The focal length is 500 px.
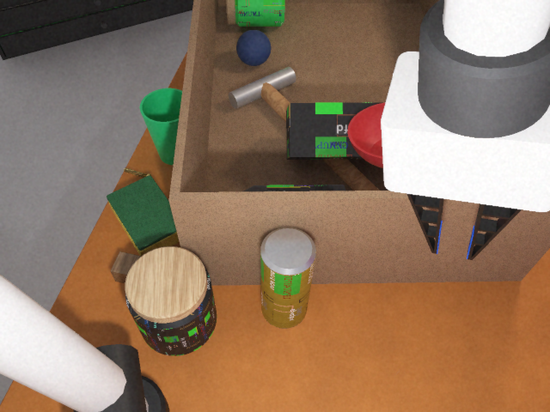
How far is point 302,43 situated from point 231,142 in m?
0.264

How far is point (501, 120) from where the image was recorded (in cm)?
23.0

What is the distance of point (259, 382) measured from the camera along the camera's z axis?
535 millimetres

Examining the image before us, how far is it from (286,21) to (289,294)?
1.952ft

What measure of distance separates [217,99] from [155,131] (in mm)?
170

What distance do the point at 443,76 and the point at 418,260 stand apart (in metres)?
0.371

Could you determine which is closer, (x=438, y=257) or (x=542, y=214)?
(x=542, y=214)

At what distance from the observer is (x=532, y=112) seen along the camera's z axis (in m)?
0.231

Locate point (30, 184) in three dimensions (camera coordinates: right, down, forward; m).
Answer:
(-0.845, -0.076, 1.740)

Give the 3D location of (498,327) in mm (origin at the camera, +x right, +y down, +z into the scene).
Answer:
(256, 139, 576)

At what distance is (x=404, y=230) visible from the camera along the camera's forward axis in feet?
1.688

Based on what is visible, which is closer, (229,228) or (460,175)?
(460,175)

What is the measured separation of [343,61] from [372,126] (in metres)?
0.249

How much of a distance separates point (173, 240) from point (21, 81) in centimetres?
177.7

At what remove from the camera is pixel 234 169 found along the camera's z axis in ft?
2.314

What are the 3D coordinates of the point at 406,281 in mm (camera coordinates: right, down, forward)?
(159, 92, 606)

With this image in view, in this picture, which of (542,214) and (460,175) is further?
(542,214)

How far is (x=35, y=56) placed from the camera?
7.057ft

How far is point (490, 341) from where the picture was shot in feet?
1.857

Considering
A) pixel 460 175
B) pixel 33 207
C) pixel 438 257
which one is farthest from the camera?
pixel 33 207

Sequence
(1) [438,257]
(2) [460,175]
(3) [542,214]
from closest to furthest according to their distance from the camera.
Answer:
1. (2) [460,175]
2. (3) [542,214]
3. (1) [438,257]

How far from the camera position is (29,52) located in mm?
2161

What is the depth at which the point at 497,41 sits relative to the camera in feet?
0.677
